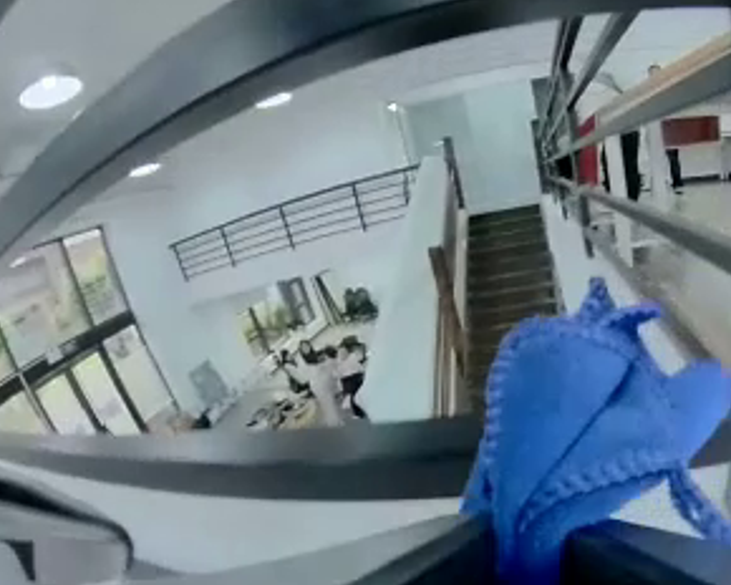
Of the two, the spot at pixel (x=623, y=23) and the spot at pixel (x=336, y=286), which one is farther back? Return JSON. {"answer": "spot at pixel (x=336, y=286)"}
Of the two, the spot at pixel (x=195, y=162) and the spot at pixel (x=528, y=253), which one is farther back? Return JSON. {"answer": "spot at pixel (x=195, y=162)"}
Of the two, the spot at pixel (x=331, y=170) and the spot at pixel (x=623, y=240), which one is farther back? Return JSON. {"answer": "spot at pixel (x=331, y=170)"}
